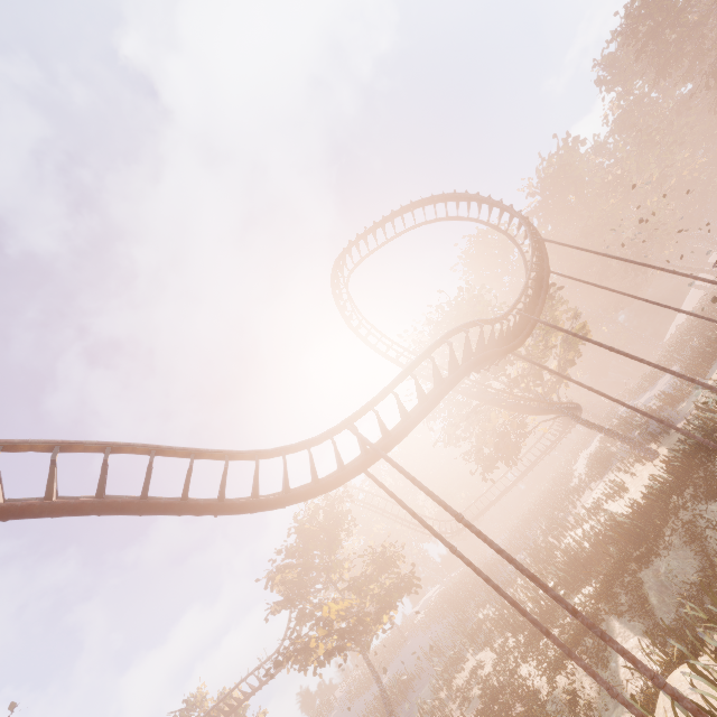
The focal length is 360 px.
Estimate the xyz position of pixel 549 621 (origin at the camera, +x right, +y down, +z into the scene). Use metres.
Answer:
(10.43, 14.35, 19.58)

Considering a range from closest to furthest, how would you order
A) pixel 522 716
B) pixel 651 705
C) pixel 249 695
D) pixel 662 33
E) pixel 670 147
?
pixel 651 705 → pixel 522 716 → pixel 249 695 → pixel 662 33 → pixel 670 147

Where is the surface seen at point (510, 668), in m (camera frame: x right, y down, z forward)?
(8.20, 16.74, 19.38)

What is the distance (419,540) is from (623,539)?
6893 cm

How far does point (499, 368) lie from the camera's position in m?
24.8

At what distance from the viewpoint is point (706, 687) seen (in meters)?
7.98

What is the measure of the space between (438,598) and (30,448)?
191ft

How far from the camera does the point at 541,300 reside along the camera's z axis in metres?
18.7

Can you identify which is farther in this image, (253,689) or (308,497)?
(253,689)

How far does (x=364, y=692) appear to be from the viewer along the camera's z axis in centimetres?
4284

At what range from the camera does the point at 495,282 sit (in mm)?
71062

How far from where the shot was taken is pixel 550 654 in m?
17.0

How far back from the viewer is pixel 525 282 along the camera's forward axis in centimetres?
1842

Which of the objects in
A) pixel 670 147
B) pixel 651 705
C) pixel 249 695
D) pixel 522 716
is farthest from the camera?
pixel 670 147

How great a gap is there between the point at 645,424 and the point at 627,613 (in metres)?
22.8

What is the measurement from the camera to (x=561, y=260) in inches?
2702

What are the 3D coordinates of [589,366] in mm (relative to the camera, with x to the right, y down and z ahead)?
(41018, 1490, 63562)

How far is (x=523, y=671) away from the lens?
58.7ft

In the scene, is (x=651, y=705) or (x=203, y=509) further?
(x=651, y=705)

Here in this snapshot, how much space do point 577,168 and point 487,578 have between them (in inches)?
3041

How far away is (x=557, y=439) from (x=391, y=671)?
3312 centimetres

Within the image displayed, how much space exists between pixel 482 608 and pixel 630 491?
1701 cm

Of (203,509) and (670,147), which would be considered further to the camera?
(670,147)
